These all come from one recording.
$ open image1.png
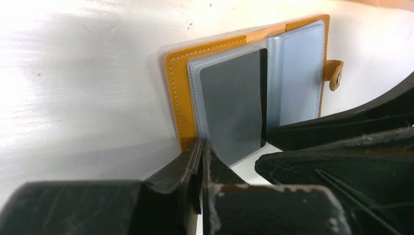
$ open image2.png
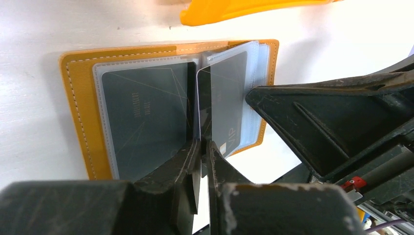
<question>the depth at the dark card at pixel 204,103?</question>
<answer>14.6 cm.</answer>
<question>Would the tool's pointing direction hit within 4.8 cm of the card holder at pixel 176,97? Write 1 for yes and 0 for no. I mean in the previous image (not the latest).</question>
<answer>1</answer>
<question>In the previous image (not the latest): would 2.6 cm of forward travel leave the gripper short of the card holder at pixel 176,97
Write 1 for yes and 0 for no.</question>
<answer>0</answer>
